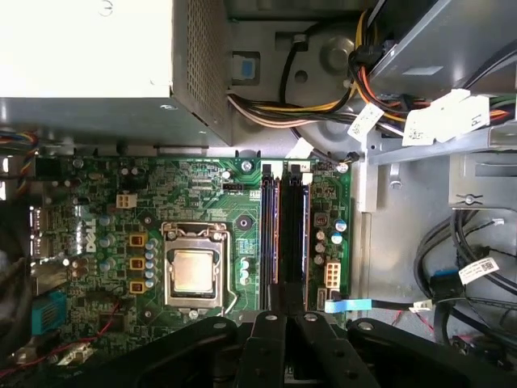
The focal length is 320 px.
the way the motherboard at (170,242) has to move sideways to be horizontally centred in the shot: right.
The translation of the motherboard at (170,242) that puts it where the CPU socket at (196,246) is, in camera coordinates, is 21 mm right, 2 mm down and 1 mm back.
